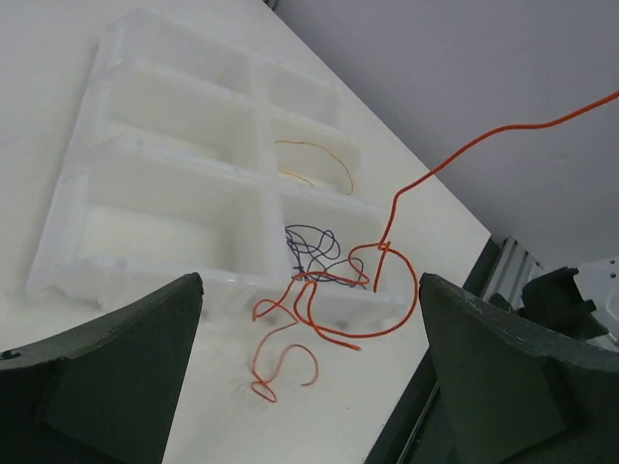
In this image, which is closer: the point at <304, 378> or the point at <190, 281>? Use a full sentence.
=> Weighing the point at <304, 378> against the point at <190, 281> for camera distance, the nearer is the point at <190, 281>.
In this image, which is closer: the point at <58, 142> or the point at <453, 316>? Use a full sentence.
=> Weighing the point at <58, 142> against the point at <453, 316> for camera distance, the nearer is the point at <453, 316>.
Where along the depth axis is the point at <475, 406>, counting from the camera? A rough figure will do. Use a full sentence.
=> The point at <475, 406> lies at roughly 10 centimetres from the camera.
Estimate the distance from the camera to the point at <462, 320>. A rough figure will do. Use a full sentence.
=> The distance between the lens and the point at <462, 320> is 11 centimetres.
